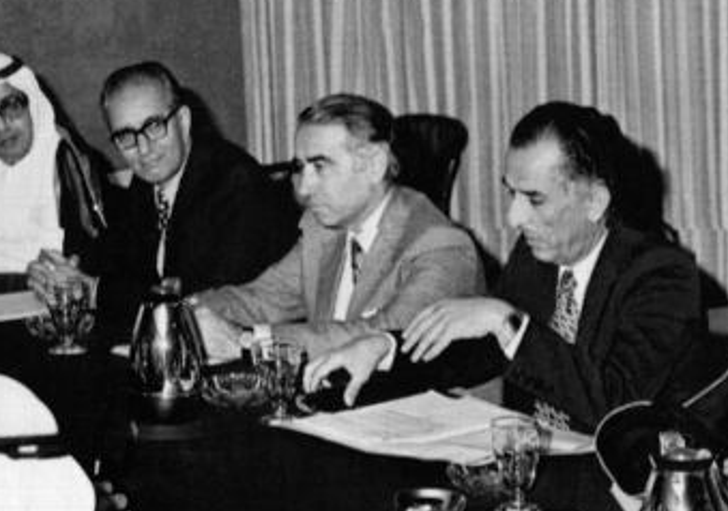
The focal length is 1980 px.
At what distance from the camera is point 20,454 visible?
6.58 ft

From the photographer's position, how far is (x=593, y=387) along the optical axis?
3763mm

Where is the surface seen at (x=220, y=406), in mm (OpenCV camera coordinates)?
(-267, 281, 3667)

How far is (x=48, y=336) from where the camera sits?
4241 millimetres

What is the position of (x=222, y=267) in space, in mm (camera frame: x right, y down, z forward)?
(-359, 30, 5016)

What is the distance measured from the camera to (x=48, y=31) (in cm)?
806

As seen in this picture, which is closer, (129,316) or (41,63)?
(129,316)

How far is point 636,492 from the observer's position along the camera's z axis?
312cm

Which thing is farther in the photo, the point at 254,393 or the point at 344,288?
the point at 344,288

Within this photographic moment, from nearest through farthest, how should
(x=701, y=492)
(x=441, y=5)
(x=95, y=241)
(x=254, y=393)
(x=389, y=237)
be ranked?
(x=701, y=492)
(x=254, y=393)
(x=389, y=237)
(x=95, y=241)
(x=441, y=5)

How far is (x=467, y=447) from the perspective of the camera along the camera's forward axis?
334 centimetres

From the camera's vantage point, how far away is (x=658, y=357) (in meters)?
3.85

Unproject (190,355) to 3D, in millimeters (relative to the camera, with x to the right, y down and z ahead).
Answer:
(-319, 184, 3627)

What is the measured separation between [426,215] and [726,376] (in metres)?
1.03

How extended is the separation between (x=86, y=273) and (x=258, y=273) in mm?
526

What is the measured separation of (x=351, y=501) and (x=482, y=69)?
14.2ft

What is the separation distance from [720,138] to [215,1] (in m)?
2.85

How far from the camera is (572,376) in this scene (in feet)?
12.4

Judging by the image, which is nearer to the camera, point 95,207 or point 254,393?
point 254,393

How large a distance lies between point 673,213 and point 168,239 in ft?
6.88

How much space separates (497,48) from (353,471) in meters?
4.11

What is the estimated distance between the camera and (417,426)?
3.48 meters

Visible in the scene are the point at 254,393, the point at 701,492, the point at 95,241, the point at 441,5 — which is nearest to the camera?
the point at 701,492
